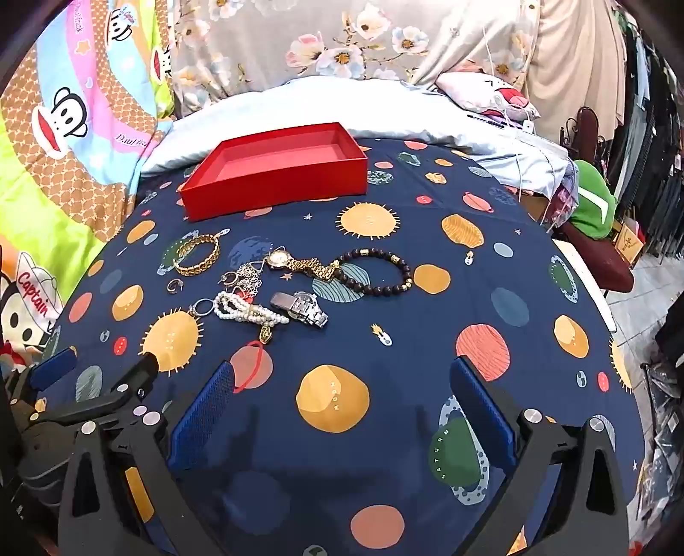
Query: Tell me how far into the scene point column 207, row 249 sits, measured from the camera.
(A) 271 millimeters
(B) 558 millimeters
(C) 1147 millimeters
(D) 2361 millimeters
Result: A
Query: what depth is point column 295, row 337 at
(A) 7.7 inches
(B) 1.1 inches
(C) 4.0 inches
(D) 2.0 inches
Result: A
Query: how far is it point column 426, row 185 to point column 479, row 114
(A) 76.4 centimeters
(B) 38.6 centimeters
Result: A
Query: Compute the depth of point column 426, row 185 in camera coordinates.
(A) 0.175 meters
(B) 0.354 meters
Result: B
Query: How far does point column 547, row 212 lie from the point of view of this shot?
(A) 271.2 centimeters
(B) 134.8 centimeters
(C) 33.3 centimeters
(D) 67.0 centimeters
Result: D
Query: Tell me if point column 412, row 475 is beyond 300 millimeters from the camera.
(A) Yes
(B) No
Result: B
